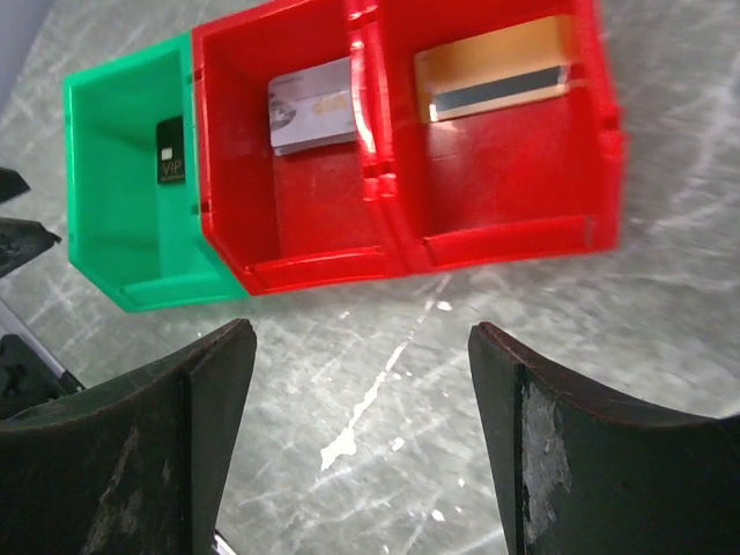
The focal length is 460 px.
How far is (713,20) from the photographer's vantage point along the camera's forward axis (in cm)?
27.1

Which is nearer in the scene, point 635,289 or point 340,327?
point 635,289

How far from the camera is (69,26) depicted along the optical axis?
1.503 ft

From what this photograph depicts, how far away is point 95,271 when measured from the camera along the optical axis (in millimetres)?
337

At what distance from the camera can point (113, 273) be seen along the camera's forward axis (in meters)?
0.351

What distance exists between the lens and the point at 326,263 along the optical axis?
0.966 ft

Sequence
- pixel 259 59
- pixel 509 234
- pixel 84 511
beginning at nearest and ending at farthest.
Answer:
pixel 84 511 < pixel 509 234 < pixel 259 59

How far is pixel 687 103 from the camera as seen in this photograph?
27.3cm

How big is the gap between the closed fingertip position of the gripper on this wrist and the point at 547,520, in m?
0.080

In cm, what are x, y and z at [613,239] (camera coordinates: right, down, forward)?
(12.9, -1.9, 24.8)

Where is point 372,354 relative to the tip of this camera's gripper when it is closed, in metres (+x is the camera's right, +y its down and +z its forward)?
(-0.001, 0.041, 0.180)

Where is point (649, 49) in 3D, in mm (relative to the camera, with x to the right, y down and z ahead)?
(169, -141, 281)

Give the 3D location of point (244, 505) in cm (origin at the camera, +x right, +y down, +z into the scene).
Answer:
(-10.6, 18.3, 35.7)

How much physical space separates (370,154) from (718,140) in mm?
207

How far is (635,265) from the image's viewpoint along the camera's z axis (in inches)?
10.89

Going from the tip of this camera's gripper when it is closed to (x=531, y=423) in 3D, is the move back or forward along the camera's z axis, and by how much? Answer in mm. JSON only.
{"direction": "back", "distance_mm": 60}

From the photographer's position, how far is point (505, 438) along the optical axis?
0.354ft

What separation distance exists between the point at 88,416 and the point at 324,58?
1.041ft

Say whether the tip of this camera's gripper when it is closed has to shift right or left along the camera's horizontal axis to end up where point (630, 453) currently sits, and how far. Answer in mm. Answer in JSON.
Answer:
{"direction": "right", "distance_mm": 34}

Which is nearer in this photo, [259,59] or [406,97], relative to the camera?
[406,97]

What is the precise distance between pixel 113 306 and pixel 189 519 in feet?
1.235

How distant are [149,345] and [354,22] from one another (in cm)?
31.2

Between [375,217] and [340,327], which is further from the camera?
[340,327]

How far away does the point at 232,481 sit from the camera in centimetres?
36.2

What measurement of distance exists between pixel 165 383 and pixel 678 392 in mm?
284

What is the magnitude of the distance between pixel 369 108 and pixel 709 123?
0.203 meters

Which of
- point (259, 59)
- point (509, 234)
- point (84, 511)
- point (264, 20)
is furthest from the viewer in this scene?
point (259, 59)
